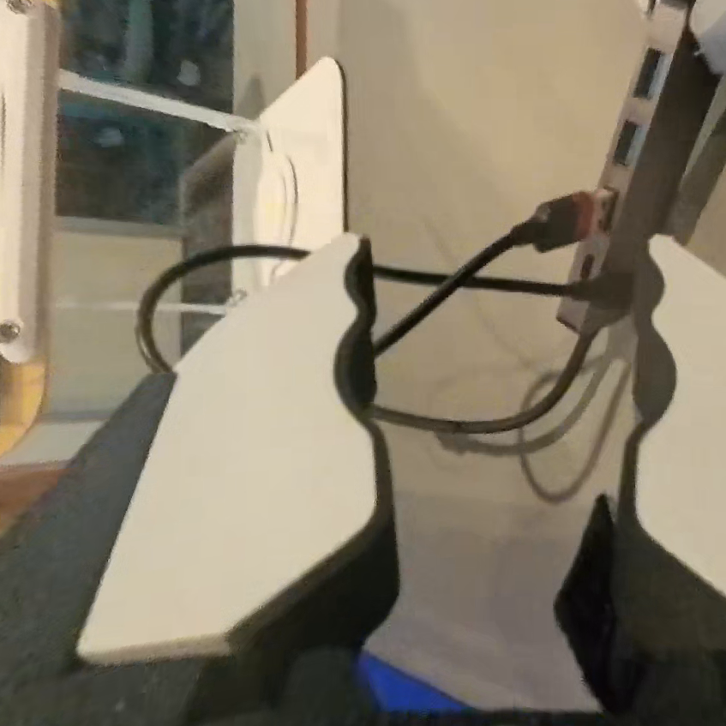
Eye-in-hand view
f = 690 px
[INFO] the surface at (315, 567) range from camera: 7 cm
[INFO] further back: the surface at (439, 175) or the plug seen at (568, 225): the surface at (439, 175)
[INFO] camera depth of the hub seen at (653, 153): 17 cm
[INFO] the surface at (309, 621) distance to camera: 7 cm
